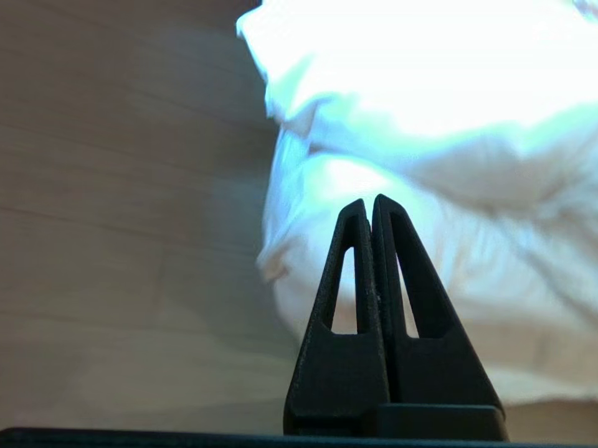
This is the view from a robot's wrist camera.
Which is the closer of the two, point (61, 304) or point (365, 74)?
For point (61, 304) versus point (365, 74), closer to the camera is point (365, 74).
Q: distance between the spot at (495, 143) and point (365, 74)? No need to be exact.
A straight line from the spot at (495, 143) to point (365, 74) would be 141 mm long.
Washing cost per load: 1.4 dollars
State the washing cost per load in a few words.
1.4 dollars
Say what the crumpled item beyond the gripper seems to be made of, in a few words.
Soft fabric
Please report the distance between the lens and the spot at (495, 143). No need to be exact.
From the viewpoint of this photo, the spot at (495, 143) is 374 mm away.
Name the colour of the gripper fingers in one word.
Black
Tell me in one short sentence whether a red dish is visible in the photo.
No, there is no red dish in view.
